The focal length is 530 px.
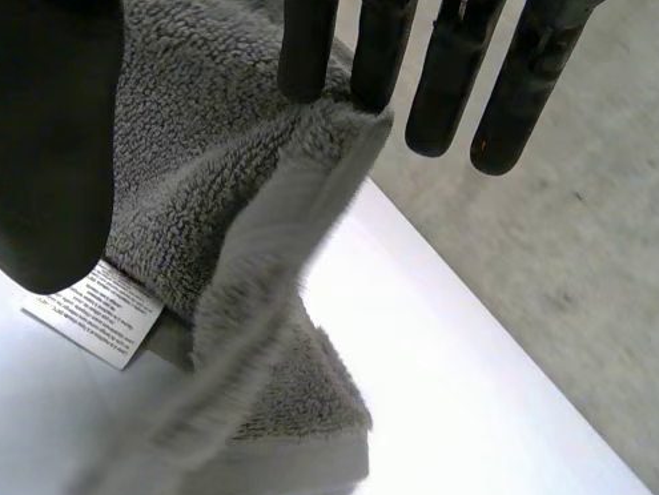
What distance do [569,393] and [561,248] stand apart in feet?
0.54

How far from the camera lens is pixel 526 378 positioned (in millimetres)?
586

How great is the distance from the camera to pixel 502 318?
0.65 meters

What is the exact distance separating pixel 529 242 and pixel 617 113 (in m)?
0.17

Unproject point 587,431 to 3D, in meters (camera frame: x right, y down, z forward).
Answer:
(0.276, 0.197, 0.579)

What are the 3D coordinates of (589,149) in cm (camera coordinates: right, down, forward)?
(29.5, -11.2, 60.5)

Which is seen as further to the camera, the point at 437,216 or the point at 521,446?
the point at 437,216

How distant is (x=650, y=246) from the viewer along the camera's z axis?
0.57 m

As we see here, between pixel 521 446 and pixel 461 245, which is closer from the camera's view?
pixel 521 446

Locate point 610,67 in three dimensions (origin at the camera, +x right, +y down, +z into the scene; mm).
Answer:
(316, -204, 595)

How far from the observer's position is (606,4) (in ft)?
1.96

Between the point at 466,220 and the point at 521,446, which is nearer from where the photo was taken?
the point at 521,446

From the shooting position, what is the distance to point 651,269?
0.57 metres

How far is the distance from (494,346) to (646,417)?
166mm

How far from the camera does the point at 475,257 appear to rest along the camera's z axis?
669 mm

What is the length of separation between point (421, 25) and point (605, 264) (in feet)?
1.28

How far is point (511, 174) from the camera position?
0.65 m

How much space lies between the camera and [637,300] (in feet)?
1.89

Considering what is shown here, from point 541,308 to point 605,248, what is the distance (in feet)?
0.32

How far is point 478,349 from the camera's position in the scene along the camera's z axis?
1.861ft

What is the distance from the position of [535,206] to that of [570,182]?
0.05 m
